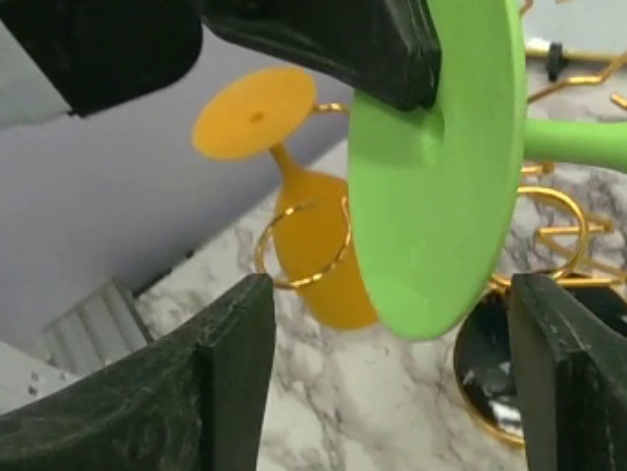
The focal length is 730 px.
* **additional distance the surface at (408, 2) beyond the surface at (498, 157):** 21 millimetres
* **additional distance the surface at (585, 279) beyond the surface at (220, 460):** 465 millimetres
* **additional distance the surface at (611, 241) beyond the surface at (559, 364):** 516 millimetres
